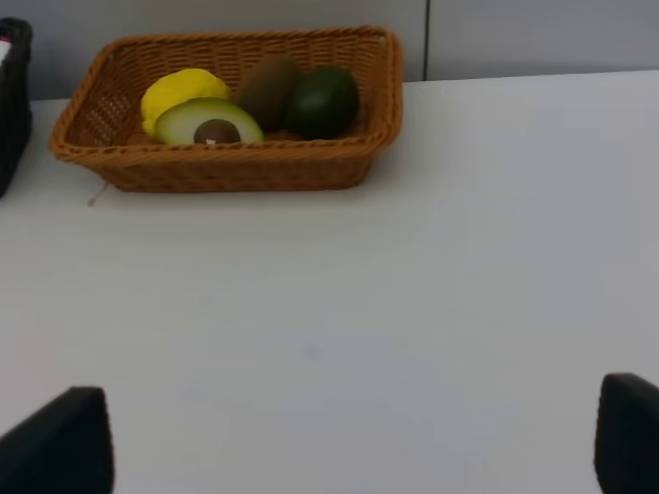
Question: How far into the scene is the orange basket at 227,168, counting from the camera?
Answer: ~0.527 m.

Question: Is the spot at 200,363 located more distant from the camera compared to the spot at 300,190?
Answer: Nope.

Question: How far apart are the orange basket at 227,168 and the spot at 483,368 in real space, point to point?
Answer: ~0.255 m.

